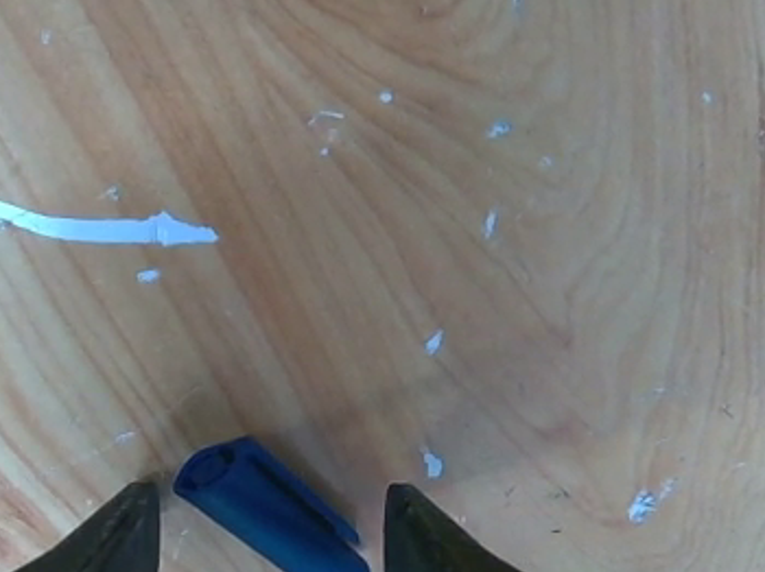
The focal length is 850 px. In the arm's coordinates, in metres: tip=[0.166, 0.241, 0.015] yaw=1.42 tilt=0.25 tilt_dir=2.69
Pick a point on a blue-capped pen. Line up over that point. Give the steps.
Blue-capped pen: at (232, 481)
Where the gripper would land: (241, 499)
Gap right in the image ≈ -0.001 m
Gap up in the image ≈ 0.009 m
Image right, in the arm's axes = (cos(yaw), sin(yaw)) = (cos(1.42), sin(1.42)) = (0.150, 0.989)
Image up, in the arm's axes = (-sin(yaw), cos(yaw)) = (-0.989, 0.150)
Move = gap right × image right + gap up × image up = -0.001 × (0.150, 0.989) + 0.009 × (-0.989, 0.150) = (-0.009, 0.000) m
Goal = tip + move = (0.166, 0.241) + (-0.009, 0.000) = (0.157, 0.241) m
Length of the move = √((-0.009)² + 0.000²) = 0.009 m
Lined up before moving (within 0.02 m)? 0.009 < 0.02, so yes
